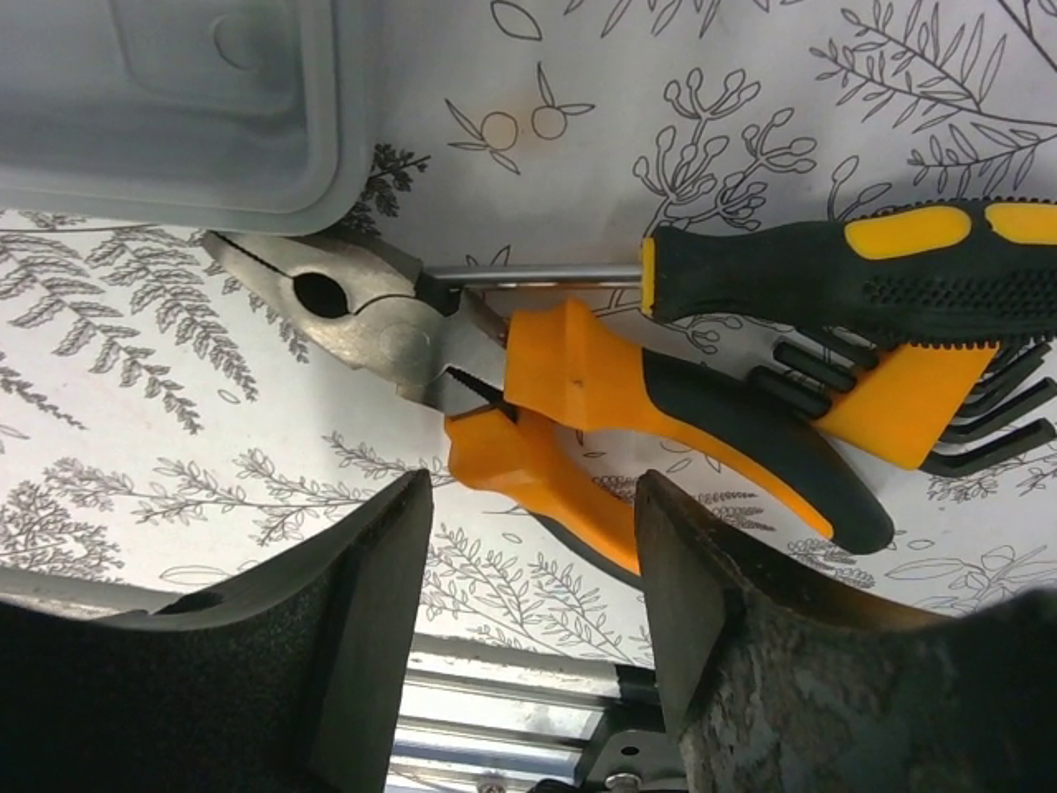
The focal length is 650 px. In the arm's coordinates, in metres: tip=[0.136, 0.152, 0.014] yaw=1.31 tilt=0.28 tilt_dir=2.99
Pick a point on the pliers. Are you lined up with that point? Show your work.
Pliers: pixel (504, 380)
Spot straight below the gripper: (531, 484)
Offset right in the picture ≈ -0.004 m
Offset up in the picture ≈ 0.032 m
Picture right, in the arm's axes = (cos(yaw), sin(yaw)) = (cos(1.31), sin(1.31)) = (0.258, 0.966)
Picture up, in the arm's axes = (-sin(yaw), cos(yaw)) = (-0.966, 0.258)
Move = offset right * picture right + offset up * picture up = -0.004 * (0.258, 0.966) + 0.032 * (-0.966, 0.258) = (-0.032, 0.004) m
Goal = tip + move = (0.136, 0.152) + (-0.032, 0.004) = (0.104, 0.156) m
Length of the move = sqrt((-0.032)^2 + 0.004^2) = 0.032 m
Lined up (within 0.02 m)? 0.032 >= 0.02, so no
